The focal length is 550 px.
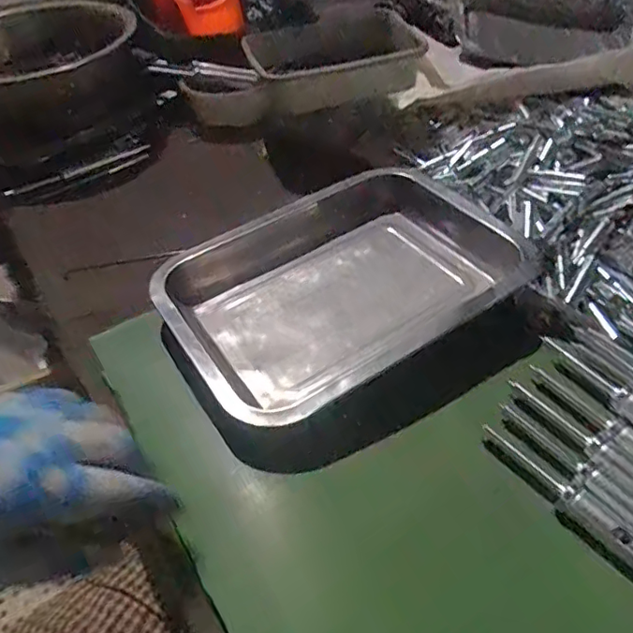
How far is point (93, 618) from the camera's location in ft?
1.350

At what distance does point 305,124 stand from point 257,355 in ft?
0.963

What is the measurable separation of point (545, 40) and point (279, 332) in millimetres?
575

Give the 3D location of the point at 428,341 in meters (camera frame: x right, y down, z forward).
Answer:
(0.073, 0.016, 0.361)

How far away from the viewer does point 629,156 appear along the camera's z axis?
0.450 metres

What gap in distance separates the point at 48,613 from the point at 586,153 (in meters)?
0.566

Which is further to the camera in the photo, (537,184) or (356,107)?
(356,107)

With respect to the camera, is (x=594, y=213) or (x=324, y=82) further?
(x=324, y=82)

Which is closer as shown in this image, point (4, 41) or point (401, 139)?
point (401, 139)

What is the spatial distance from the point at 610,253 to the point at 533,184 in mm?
89

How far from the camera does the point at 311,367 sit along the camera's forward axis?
39.9cm

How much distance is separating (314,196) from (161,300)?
16.2 cm

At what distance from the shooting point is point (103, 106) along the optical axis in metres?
0.643

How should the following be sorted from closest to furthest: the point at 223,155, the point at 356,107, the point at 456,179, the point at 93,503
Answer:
the point at 93,503 → the point at 456,179 → the point at 356,107 → the point at 223,155

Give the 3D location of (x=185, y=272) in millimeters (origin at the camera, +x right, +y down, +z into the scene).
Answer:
(-104, -35, 436)

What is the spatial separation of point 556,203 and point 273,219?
0.233 m

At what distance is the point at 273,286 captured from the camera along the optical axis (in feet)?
1.494

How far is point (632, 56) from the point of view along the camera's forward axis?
1.636ft

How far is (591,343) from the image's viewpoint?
365 mm

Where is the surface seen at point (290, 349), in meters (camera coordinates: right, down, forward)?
(-0.019, 0.025, 0.410)

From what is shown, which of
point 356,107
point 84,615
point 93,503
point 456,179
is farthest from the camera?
point 356,107

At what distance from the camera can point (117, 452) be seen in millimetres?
277

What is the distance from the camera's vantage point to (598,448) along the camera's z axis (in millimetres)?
329
